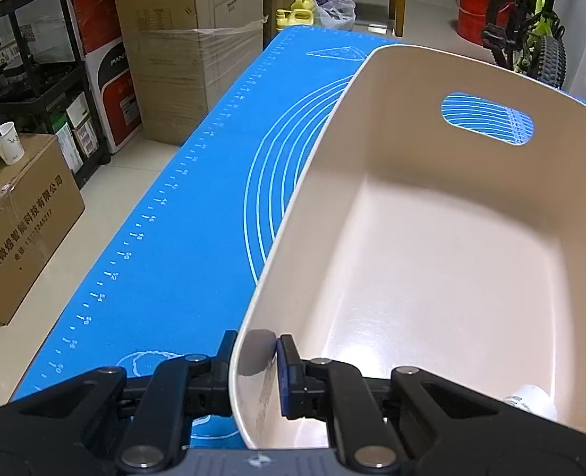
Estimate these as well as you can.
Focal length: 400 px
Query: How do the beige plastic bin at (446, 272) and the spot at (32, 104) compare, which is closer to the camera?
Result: the beige plastic bin at (446, 272)
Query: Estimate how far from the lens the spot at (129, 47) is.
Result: approximately 34.3 inches
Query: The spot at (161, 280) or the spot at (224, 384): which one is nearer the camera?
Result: the spot at (224, 384)
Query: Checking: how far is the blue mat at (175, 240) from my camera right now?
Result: approximately 11.1 inches
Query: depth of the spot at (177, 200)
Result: approximately 12.2 inches
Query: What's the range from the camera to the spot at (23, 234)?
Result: approximately 27.8 inches
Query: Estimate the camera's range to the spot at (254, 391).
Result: approximately 4.6 inches
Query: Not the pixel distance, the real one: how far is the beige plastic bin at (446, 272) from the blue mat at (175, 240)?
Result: approximately 7.8 inches
